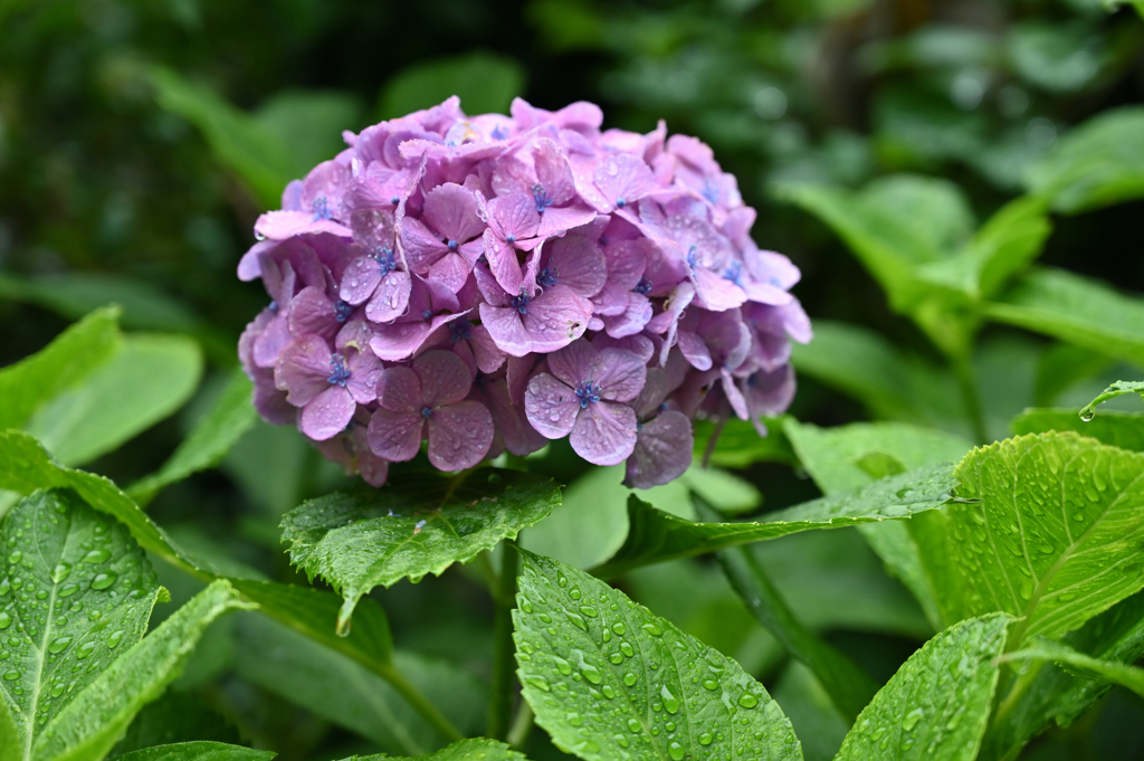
Q1. depth from camera for the green leaf seen at (806, 516)
Answer in a sentence.
A1. The green leaf seen at (806, 516) has a depth from the camera of 312mm.

Q2. Is the separation between the wet leaf with water droplets seen at (392, 519) and the camera under 200mm?
A2. No.

Q3. Which one is closer to the lens, the green stem seen at (503, 647) or the spot at pixel (403, 345), in this image? Answer in a sentence.
A3. Between the green stem seen at (503, 647) and the spot at pixel (403, 345), the lens is nearest to the spot at pixel (403, 345).

Q4. Let me know the depth of the purple petal seen at (660, 450). Answer in a sentence.
A4. From the look of it, the purple petal seen at (660, 450) is 304mm from the camera.

